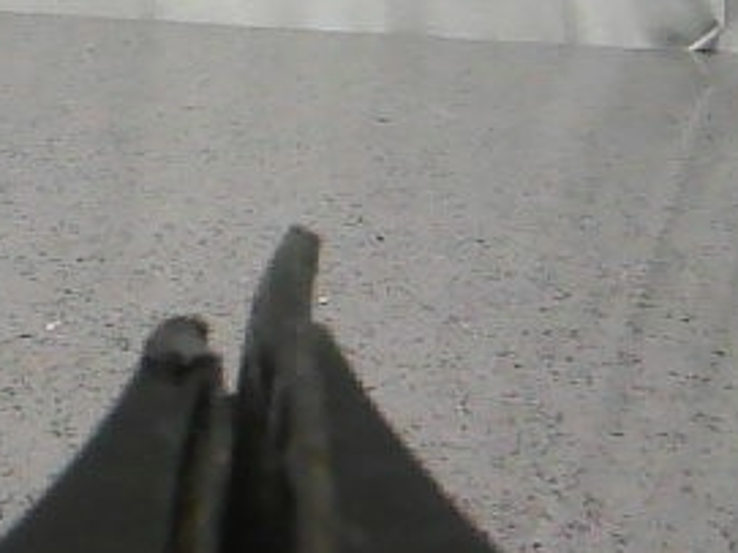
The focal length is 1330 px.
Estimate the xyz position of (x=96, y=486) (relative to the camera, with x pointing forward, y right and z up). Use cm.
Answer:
(9.1, -1.8, -1.4)

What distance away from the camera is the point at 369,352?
0.396 metres

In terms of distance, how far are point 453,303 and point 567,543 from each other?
0.129 m

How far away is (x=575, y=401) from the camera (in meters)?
0.383

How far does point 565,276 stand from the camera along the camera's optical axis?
1.528 ft

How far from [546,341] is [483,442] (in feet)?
0.228

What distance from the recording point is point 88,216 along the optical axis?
0.475m

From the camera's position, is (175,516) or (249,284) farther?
(249,284)

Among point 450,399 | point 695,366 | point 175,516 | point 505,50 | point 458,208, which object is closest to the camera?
point 175,516

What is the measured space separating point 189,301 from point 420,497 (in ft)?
1.086

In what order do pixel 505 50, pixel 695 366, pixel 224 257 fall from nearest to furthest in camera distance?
pixel 695 366, pixel 224 257, pixel 505 50

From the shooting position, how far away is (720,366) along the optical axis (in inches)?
16.21

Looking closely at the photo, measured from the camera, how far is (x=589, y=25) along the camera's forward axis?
2.659 ft

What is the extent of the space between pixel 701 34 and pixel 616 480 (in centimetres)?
53.0

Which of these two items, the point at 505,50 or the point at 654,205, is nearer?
the point at 654,205

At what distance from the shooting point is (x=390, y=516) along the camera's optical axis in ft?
0.287

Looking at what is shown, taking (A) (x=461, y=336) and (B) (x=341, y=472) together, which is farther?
(A) (x=461, y=336)

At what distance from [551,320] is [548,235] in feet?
0.248

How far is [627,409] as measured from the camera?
0.380 metres

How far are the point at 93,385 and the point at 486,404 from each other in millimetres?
107

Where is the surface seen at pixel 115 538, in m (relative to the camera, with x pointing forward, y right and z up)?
(0.083, -0.015, -0.016)

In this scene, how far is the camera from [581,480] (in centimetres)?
34.3

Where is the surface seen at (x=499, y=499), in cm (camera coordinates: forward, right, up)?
(33.2, 3.1, -5.2)
